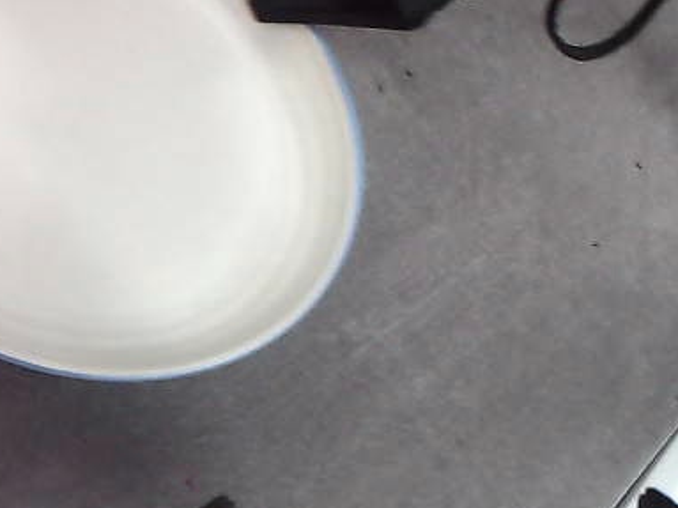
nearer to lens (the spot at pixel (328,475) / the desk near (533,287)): The spot at pixel (328,475)
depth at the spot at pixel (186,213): 326 mm
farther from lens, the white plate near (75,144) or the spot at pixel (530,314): The spot at pixel (530,314)
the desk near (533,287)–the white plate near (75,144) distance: 246 mm
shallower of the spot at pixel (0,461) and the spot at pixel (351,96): The spot at pixel (0,461)
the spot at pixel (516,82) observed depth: 507 mm
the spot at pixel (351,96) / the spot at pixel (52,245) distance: 203 mm
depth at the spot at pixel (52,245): 299 mm
